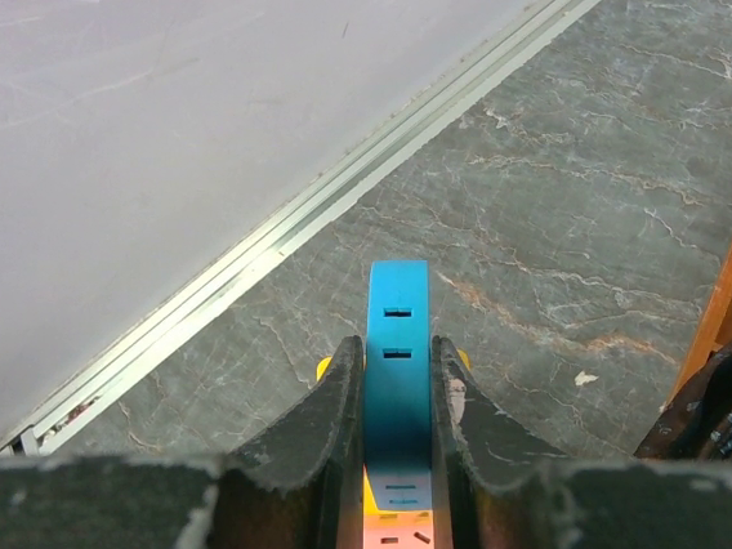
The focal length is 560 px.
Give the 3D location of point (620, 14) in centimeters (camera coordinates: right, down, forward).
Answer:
(17.4, -17.8, 36.9)

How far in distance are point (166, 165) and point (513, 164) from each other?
0.743 ft

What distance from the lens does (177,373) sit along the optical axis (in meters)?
0.361

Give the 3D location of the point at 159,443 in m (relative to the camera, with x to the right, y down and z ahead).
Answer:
(-0.124, 0.102, 0.342)

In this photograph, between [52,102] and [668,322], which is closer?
[668,322]

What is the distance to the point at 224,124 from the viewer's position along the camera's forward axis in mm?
383

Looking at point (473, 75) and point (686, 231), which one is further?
point (473, 75)

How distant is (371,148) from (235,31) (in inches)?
4.68

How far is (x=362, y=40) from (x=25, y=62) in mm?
208

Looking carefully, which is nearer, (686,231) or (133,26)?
(686,231)

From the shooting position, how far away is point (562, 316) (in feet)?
0.952

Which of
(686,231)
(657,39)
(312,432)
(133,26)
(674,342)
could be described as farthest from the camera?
(657,39)

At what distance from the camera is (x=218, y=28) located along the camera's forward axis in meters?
0.339

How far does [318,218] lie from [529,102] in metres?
0.163

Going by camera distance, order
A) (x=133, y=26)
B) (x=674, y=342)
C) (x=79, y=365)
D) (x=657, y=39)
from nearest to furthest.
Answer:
(x=674, y=342) → (x=133, y=26) → (x=657, y=39) → (x=79, y=365)

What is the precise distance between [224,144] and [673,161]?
11.29 inches

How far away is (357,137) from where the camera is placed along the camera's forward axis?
45.2 centimetres

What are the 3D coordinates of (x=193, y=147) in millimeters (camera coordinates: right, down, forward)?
(-114, -85, 381)

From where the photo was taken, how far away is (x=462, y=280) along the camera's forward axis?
1.051 ft

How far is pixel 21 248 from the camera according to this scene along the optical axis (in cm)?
36.0

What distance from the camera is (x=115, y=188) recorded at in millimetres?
369

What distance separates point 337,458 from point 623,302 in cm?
24.8

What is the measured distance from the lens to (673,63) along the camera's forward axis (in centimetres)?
33.6
